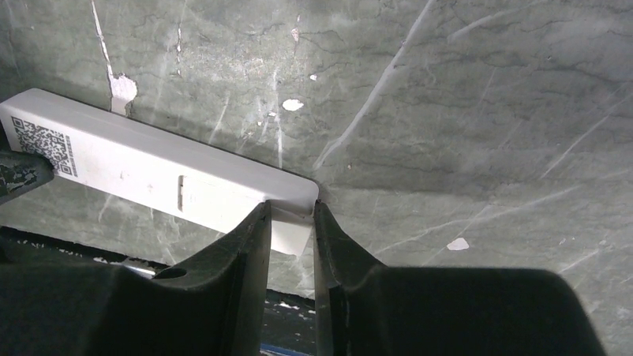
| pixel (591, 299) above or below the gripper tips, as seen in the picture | below |
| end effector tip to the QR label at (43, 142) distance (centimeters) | 11.9 |
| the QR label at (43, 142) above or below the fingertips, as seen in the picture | above |
